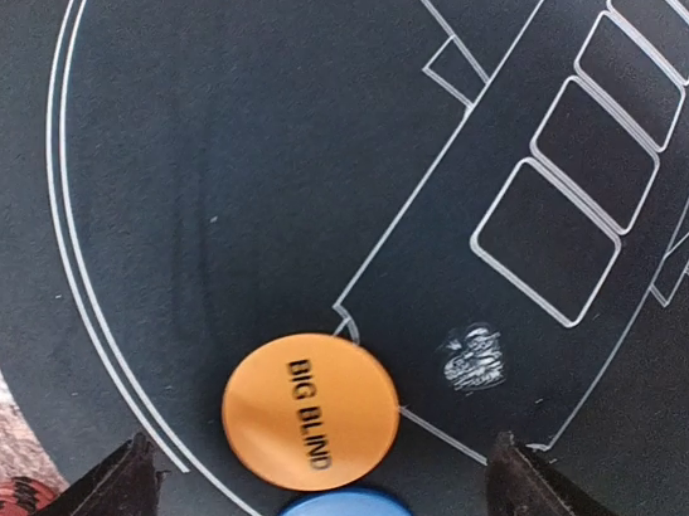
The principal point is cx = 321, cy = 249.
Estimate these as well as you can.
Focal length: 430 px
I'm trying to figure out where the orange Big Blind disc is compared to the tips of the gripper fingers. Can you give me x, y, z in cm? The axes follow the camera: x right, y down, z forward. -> (-0.3, -0.9, 2.0)
